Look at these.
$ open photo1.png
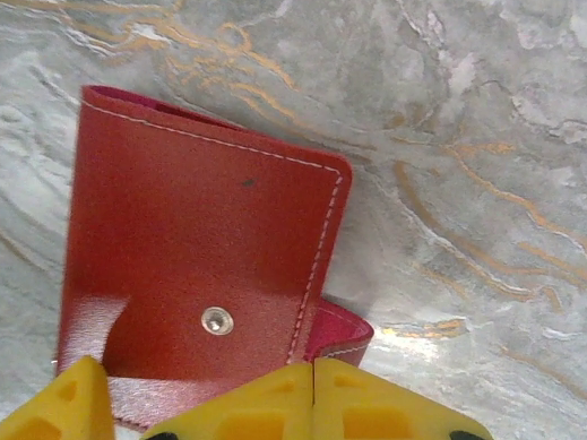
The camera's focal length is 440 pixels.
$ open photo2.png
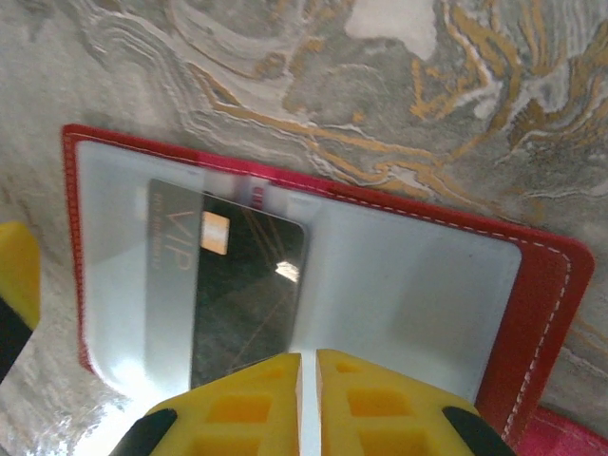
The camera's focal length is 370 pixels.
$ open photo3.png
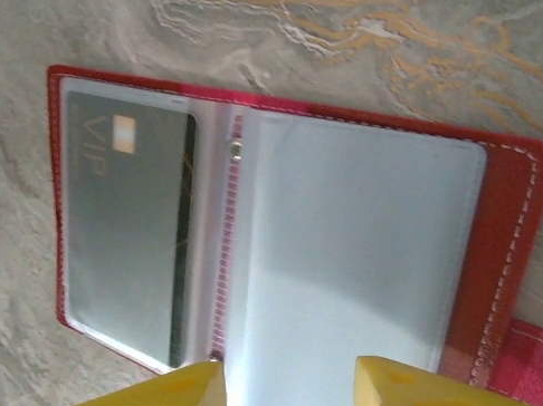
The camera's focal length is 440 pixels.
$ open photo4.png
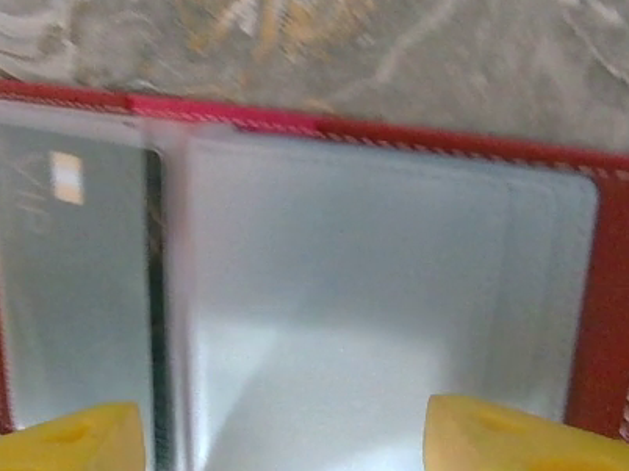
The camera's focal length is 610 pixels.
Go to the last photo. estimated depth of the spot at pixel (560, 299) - 99 mm
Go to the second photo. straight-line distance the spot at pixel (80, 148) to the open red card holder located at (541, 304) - 146 mm
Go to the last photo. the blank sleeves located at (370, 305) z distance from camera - 112 mm
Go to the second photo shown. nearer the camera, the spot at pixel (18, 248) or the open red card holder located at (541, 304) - the open red card holder located at (541, 304)
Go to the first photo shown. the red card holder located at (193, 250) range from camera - 115 mm
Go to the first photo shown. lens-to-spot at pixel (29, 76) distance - 133 mm
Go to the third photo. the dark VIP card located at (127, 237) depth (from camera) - 151 mm
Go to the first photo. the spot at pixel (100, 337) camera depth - 133 mm
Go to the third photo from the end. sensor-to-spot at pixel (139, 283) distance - 131 mm
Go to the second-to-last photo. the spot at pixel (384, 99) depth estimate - 106 mm
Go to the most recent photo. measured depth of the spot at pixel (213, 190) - 119 mm
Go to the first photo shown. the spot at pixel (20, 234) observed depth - 150 mm
